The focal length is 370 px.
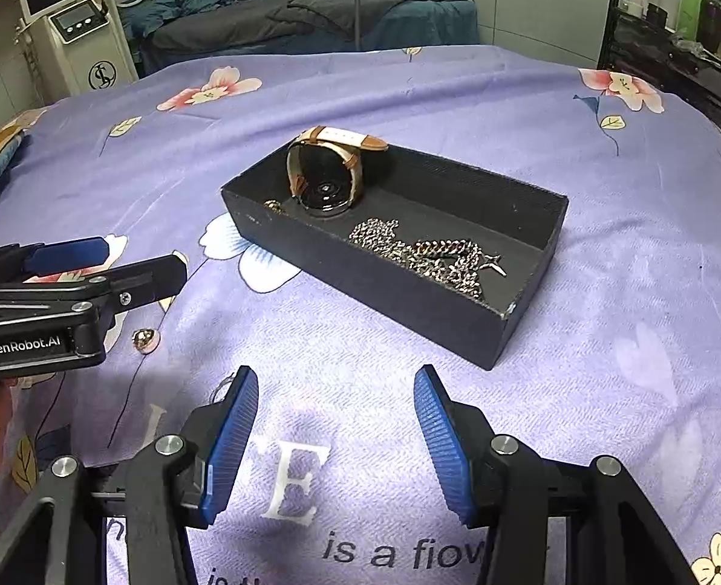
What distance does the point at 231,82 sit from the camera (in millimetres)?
489

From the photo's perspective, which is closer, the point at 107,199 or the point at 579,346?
the point at 579,346

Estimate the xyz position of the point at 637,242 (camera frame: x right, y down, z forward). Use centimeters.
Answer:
(18.4, -3.0, 19.4)

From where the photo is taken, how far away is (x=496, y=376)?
162 mm

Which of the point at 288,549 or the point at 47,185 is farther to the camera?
the point at 47,185

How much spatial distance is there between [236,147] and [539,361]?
0.319m

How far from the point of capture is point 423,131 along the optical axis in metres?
0.316

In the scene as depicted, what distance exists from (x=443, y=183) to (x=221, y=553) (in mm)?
234

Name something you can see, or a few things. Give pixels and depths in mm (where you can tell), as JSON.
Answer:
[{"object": "cream strap", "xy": [330, 174], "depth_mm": 270}, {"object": "black open box", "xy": [370, 284], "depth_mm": 184}, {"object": "silver chain", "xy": [425, 251]}, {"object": "white machine", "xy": [76, 25], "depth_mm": 842}, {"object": "bed", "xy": [305, 15], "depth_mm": 777}]

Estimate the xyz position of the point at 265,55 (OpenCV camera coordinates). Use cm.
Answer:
(-14.2, -36.4, 47.5)

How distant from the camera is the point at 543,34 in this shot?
975 millimetres

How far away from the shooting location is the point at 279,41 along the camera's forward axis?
34.63 inches

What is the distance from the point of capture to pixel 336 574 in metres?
0.108

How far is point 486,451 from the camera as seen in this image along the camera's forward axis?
0.258 feet

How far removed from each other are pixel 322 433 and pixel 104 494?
10.7 centimetres

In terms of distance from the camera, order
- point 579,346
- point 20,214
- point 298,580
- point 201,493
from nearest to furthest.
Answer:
point 201,493 → point 298,580 → point 579,346 → point 20,214

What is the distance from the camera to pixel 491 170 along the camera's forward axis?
269mm

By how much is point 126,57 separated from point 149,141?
53.54 inches
